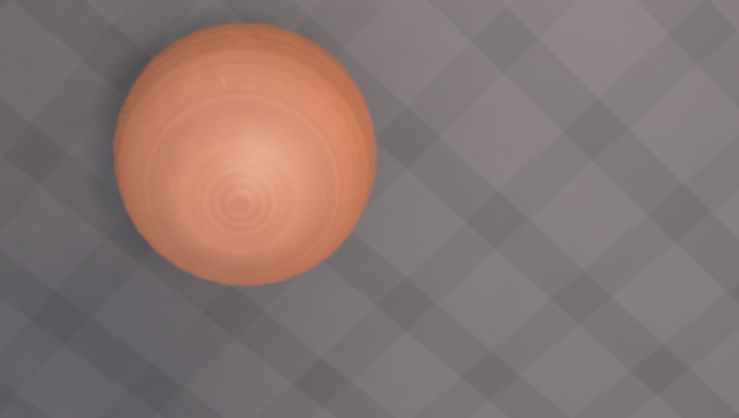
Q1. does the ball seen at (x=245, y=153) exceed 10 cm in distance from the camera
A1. yep

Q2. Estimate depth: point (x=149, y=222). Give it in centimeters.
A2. roughly 24.8 cm

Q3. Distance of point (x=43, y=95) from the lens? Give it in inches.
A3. roughly 11.5 in

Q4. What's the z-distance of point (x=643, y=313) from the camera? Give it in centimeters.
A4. roughly 33.1 cm

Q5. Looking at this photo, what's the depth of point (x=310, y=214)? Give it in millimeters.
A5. roughly 243 mm

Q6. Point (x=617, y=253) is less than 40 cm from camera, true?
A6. yep

